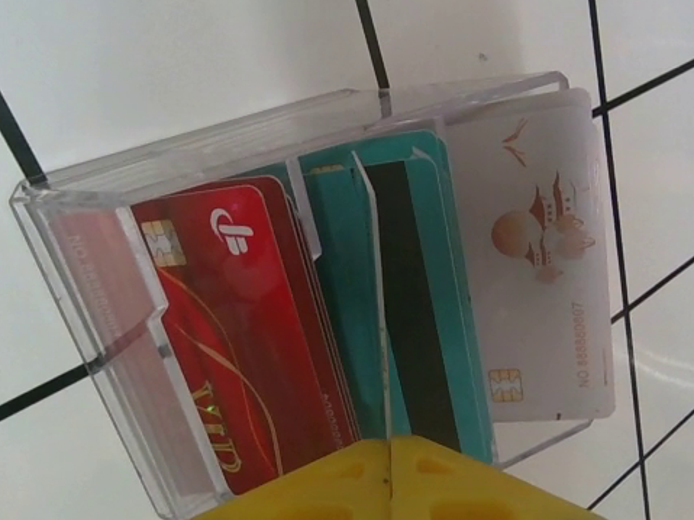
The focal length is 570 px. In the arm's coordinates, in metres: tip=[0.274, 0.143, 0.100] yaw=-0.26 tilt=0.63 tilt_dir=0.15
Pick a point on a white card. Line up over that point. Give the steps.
White card: at (545, 270)
Going straight down, the gripper lands at: (276, 374)
Error right in the image ≈ 0.067 m
Error up in the image ≈ 0.018 m
Image right, in the arm's axes = (cos(yaw), sin(yaw)) = (cos(-0.26), sin(-0.26)) = (0.966, -0.257)
Image up, in the arm's axes = (-sin(yaw), cos(yaw)) = (0.257, 0.966)
Move = error right · image right + error up · image up = 0.067 · (0.966, -0.257) + 0.018 · (0.257, 0.966) = (0.069, 0.000) m
New position = tip + move = (0.274, 0.143) + (0.069, 0.000) = (0.343, 0.143) m
Length of the move = √(0.069² + 0.000²) = 0.069 m
Lined up to begin with (within 0.02 m)? 0.069 ≥ 0.02, so no
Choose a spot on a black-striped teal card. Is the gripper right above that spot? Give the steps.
Black-striped teal card: at (407, 297)
Going straight down, the gripper lands at: (276, 374)
Error right in the image ≈ 0.031 m
Error up in the image ≈ 0.015 m
Image right, in the arm's axes = (cos(yaw), sin(yaw)) = (cos(-0.26), sin(-0.26)) = (0.966, -0.257)
Image up, in the arm's axes = (-sin(yaw), cos(yaw)) = (0.257, 0.966)
Move = error right · image right + error up · image up = 0.031 · (0.966, -0.257) + 0.015 · (0.257, 0.966) = (0.034, 0.007) m
New position = tip + move = (0.274, 0.143) + (0.034, 0.007) = (0.308, 0.150) m
Length of the move = √(0.034² + 0.007²) = 0.035 m
Lined up (within 0.02 m)? 0.035 ≥ 0.02, so no
